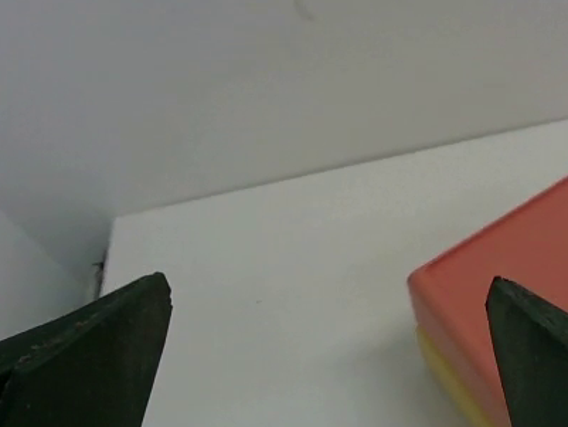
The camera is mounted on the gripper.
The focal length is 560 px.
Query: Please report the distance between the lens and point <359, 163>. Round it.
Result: About 62 centimeters
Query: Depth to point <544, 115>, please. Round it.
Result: About 57 centimeters
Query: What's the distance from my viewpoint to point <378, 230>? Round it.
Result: About 56 centimeters
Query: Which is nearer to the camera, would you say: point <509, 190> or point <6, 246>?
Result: Point <509, 190>
